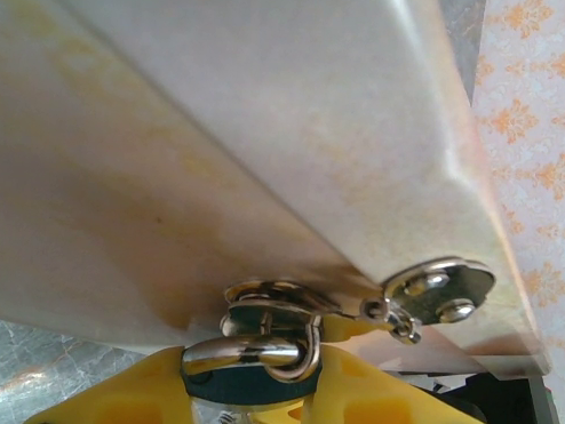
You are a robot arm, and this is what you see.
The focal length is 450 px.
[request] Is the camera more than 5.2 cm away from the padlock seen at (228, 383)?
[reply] Yes.
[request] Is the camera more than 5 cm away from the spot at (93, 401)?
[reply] Yes.
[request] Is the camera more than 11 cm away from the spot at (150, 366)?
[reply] No.
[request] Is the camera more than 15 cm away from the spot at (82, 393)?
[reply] No.
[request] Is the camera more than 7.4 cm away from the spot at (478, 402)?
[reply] Yes.
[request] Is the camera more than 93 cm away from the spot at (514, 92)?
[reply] No.
